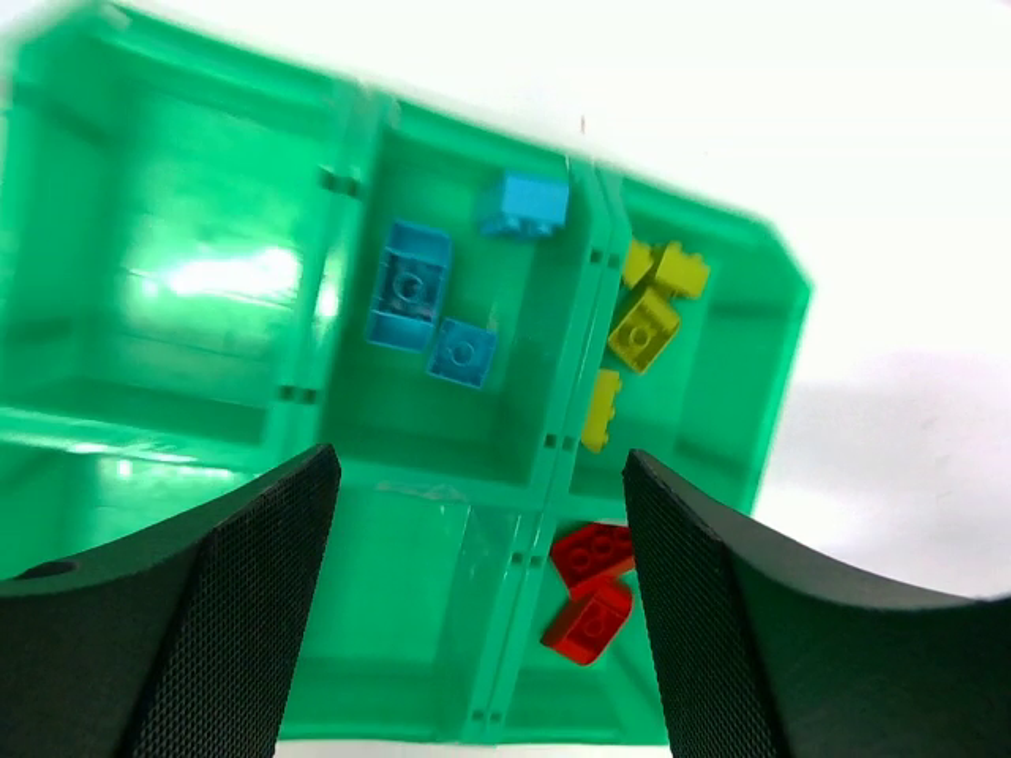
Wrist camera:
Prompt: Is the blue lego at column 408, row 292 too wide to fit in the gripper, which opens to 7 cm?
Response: no

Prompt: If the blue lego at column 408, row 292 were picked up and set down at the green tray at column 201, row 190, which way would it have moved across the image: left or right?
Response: left

